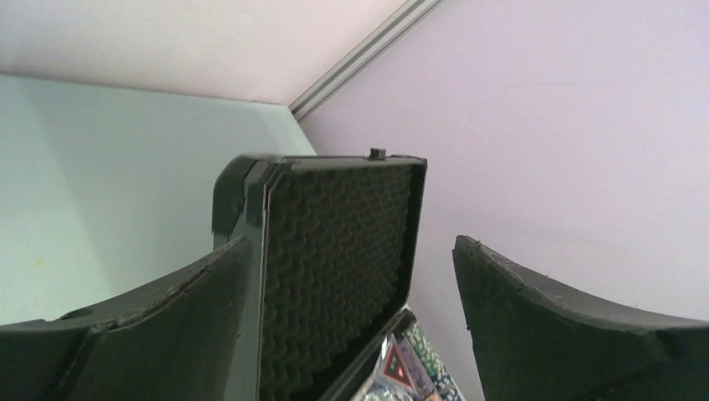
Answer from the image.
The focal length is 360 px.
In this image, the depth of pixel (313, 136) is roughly 70.5 cm.
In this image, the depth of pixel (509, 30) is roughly 54.3 cm.
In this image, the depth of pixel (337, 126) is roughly 68.2 cm.
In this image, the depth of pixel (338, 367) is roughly 34.7 cm.
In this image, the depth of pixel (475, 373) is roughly 65.8 cm.
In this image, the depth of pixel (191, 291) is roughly 9.4 cm.
